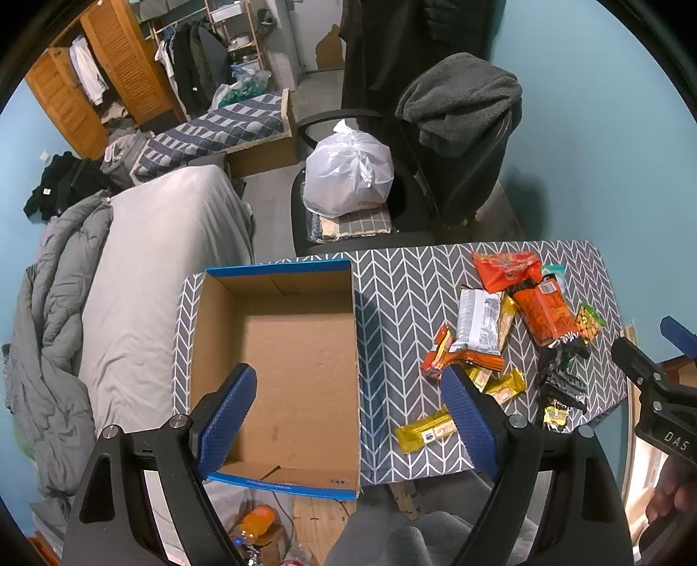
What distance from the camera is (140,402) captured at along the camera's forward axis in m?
0.624

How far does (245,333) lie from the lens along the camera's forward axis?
0.430 m

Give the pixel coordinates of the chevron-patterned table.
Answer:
(401, 296)

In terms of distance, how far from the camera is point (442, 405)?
0.367 metres

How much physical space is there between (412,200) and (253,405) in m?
0.700

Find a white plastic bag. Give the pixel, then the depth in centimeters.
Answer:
(349,174), 63.2 centimeters

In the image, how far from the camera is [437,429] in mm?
328

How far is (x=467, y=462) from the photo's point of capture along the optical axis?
32.6 centimetres

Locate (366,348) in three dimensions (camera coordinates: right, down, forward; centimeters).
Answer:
(3.0, 8.6, 40.8)

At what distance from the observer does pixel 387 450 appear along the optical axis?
1.143 feet

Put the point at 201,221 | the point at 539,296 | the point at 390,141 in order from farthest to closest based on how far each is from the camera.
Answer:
the point at 201,221
the point at 390,141
the point at 539,296

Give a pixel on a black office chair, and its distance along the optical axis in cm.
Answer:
[436,183], 63.3 cm

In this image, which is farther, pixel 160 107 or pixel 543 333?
pixel 160 107

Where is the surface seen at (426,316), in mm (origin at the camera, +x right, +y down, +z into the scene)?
(129, 38, 419)

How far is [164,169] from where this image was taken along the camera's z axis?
123.3 cm

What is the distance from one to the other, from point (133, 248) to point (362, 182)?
3.138ft

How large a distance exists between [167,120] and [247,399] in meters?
2.482

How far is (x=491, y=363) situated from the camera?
0.309 meters

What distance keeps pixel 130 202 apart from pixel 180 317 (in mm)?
1045
